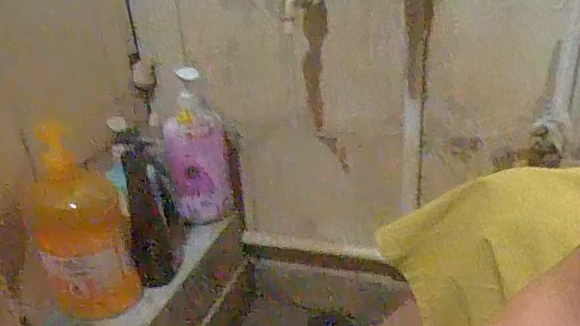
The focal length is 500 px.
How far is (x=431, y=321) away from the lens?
61.1 centimetres

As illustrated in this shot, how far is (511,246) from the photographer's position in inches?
20.09

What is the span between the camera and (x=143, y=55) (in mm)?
847

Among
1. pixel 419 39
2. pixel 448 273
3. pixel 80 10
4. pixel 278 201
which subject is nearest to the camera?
pixel 448 273

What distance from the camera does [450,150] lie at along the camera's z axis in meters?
0.74

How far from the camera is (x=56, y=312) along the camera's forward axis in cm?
66.6

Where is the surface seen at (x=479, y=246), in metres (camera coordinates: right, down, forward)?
(0.201, 0.089, 0.526)

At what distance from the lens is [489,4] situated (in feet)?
2.13

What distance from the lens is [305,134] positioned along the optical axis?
91.7 centimetres

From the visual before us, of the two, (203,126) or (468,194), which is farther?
(203,126)

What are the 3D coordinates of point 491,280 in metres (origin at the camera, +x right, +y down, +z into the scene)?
(0.211, 0.123, 0.519)

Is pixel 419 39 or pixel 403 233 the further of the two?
pixel 419 39

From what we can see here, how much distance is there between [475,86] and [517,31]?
0.09m

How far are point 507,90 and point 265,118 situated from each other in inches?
16.13

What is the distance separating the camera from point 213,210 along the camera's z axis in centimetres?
87.4

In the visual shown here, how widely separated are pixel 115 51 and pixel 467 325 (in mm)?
653

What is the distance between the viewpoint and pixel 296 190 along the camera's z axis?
993 mm

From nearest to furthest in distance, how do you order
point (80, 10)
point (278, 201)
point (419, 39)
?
1. point (419, 39)
2. point (80, 10)
3. point (278, 201)

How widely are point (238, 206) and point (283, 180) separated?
0.11 metres

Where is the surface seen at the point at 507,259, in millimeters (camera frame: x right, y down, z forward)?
(224, 99, 511)

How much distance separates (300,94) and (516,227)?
43.4 cm

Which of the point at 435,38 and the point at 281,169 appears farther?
the point at 281,169

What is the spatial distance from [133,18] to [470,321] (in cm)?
65.1
